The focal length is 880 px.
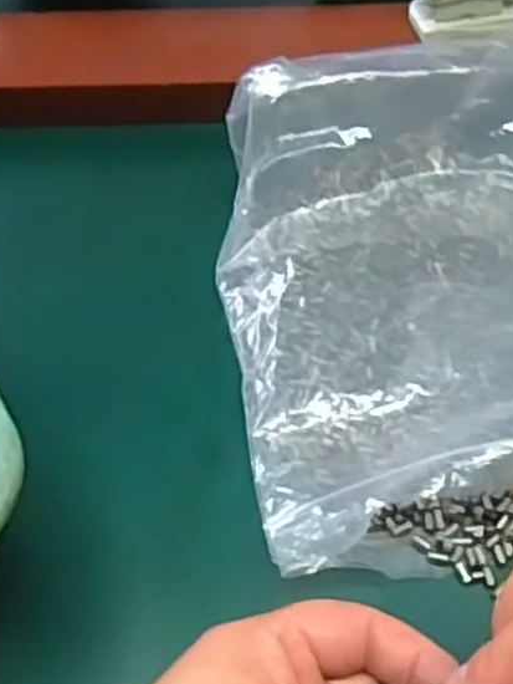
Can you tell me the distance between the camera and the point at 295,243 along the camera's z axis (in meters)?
0.418

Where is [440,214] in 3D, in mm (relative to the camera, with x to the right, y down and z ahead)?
(91, -62, 433)

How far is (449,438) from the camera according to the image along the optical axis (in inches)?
13.01

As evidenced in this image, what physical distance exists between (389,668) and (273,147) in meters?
0.255

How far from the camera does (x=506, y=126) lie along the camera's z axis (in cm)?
43.1

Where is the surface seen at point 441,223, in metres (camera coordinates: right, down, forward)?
(0.091, -0.057, 0.431)

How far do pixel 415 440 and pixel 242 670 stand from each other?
133 mm

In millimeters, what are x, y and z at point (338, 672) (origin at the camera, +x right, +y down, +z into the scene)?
(24, 97, 249)

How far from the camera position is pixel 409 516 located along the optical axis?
32.4 centimetres

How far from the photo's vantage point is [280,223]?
42.3 cm

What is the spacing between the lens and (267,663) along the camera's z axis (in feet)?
0.777

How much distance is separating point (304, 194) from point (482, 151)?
9.0cm

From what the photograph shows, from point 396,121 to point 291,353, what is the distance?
15.3cm

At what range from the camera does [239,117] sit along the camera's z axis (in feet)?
1.361

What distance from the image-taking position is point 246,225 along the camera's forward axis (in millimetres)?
418

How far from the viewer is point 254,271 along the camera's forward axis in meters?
0.411
